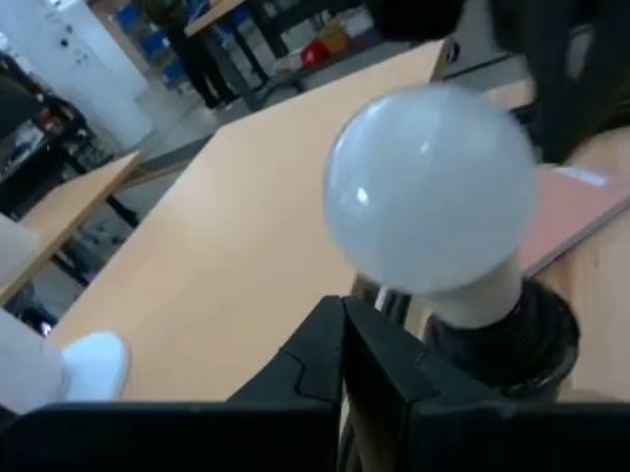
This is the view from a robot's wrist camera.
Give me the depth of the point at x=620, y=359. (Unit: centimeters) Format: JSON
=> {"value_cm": 31.4}
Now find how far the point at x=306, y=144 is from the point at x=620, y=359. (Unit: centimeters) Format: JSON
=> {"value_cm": 67.7}
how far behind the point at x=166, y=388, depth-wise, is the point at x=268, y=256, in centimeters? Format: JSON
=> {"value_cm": 10.2}
